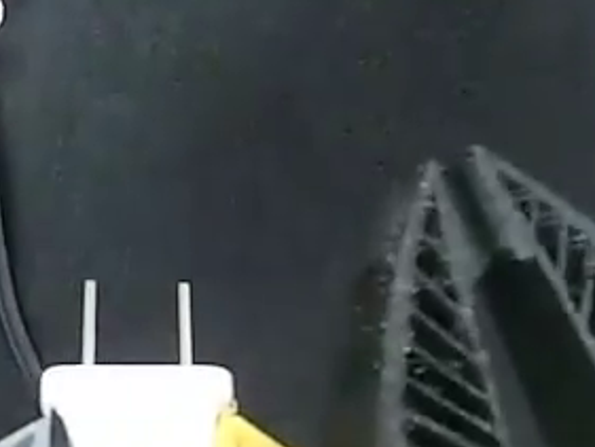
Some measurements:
If I'm looking through this camera, how far away is the surface at 555,140? Reply in plain English.
=> The surface at 555,140 sits about 26.5 cm away.
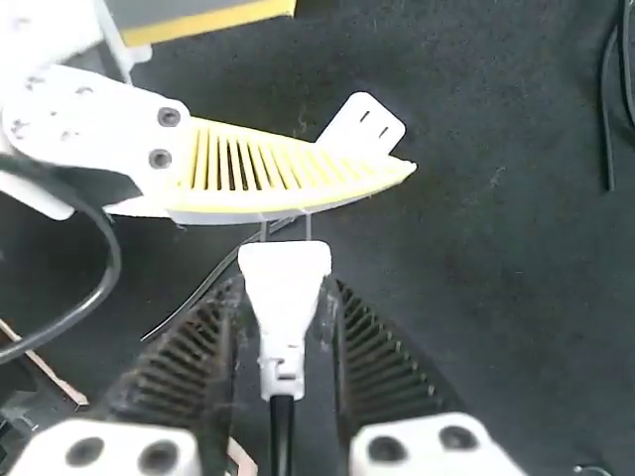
If I'm looking through this camera, how far away is the surface at 116,201? Reply in plain English.
=> The surface at 116,201 sits about 12.6 cm away.
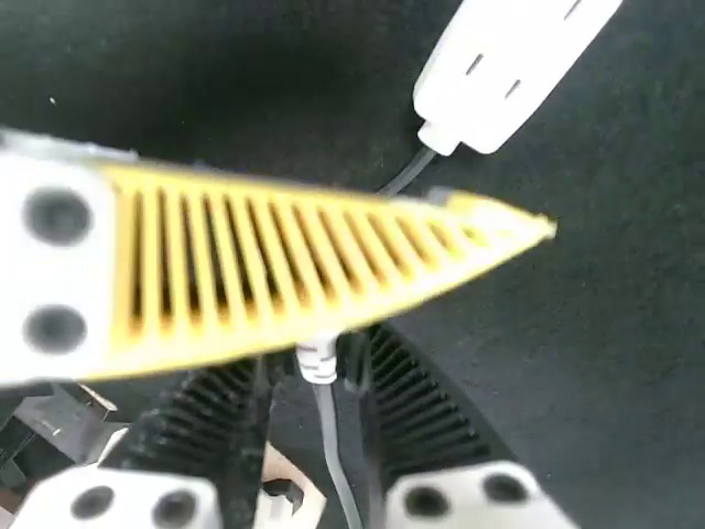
If I'm looking through this camera, how far away is the surface at 52,435? Reply in plain English.
=> The surface at 52,435 sits about 24.0 cm away.
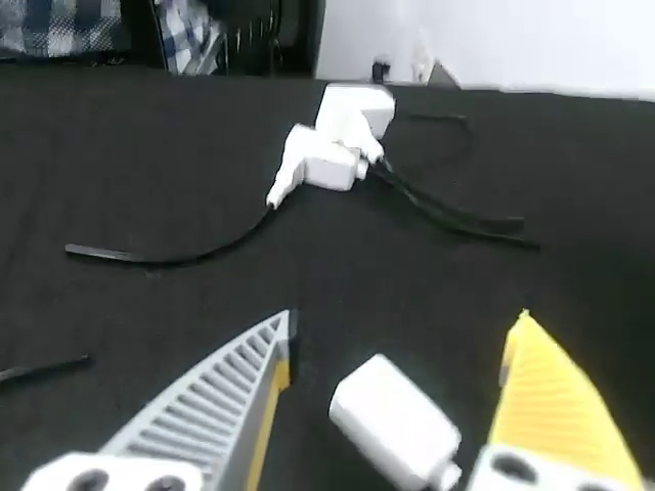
If I'm looking through this camera, how far away is the surface at 312,165? Reply in plain English.
=> The surface at 312,165 sits about 30.0 cm away.
